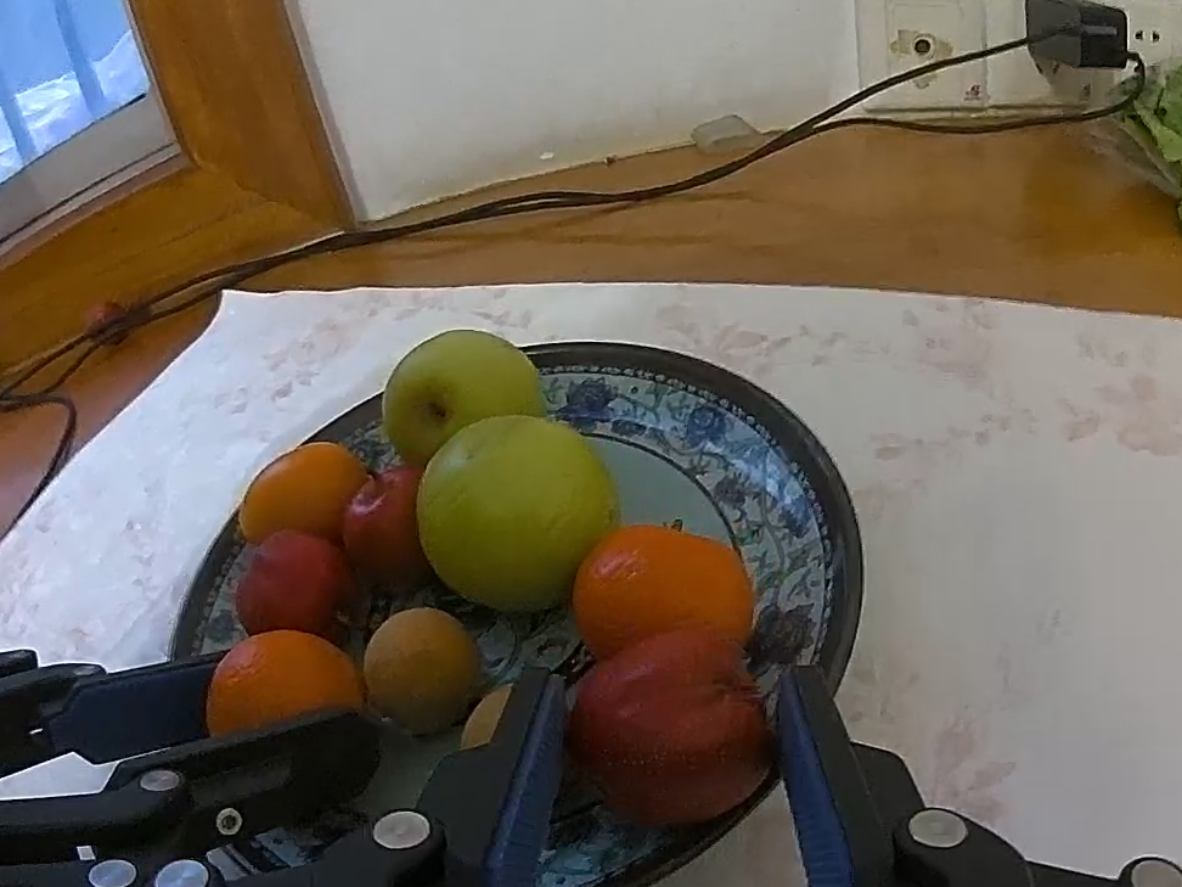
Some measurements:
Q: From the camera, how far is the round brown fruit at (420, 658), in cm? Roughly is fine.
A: About 15cm
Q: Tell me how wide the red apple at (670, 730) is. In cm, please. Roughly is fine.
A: About 3cm
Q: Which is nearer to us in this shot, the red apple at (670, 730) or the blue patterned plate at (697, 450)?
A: The red apple
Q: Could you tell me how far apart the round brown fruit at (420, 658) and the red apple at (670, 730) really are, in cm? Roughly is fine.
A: About 6cm
